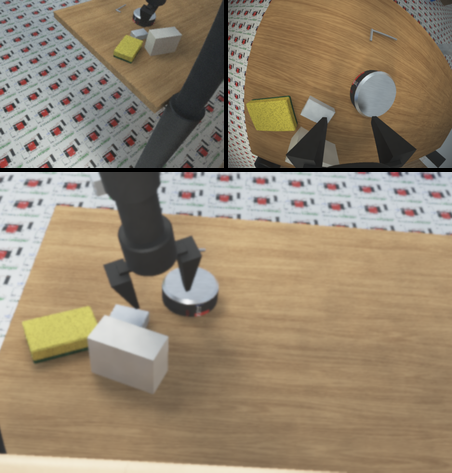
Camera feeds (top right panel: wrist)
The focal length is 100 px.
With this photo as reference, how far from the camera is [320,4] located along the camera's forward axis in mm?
142

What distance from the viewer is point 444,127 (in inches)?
15.01

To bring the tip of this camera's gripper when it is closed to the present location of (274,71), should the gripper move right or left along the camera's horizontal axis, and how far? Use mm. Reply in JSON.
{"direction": "left", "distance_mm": 130}

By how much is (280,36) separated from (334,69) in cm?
11.5

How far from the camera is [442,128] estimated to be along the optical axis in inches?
14.54

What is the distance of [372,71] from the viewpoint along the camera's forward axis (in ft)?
0.517

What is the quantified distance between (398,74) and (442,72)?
0.267 meters

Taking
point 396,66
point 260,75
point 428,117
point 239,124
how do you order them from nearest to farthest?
point 260,75 → point 396,66 → point 428,117 → point 239,124

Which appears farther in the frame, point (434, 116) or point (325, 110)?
point (434, 116)

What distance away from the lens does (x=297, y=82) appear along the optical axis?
16.6 centimetres

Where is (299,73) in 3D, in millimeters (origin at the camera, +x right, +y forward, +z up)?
(-68, 163, 18)

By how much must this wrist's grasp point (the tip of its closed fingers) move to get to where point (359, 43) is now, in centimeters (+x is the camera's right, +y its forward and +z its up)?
(2.1, 2.2, 12.9)

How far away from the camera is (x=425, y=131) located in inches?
11.59

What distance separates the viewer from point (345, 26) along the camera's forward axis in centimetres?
15.9

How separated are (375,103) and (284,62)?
17.2cm

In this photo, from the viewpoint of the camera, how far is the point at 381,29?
171mm

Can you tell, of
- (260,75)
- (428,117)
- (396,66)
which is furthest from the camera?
(428,117)

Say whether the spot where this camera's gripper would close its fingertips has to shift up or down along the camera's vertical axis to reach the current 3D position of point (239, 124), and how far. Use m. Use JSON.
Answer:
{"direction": "down", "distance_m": 0.470}

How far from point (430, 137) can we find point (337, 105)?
568 mm

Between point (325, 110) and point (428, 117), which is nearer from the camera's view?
point (325, 110)

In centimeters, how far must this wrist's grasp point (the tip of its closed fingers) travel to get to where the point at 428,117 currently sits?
36.5

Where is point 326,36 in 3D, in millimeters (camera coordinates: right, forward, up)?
(-23, 158, 81)

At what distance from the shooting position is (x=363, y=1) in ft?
0.500

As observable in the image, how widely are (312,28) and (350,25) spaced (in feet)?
0.223

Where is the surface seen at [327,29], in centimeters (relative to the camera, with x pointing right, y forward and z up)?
(-2.2, 15.5, 9.2)

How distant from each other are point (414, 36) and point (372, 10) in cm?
12.9
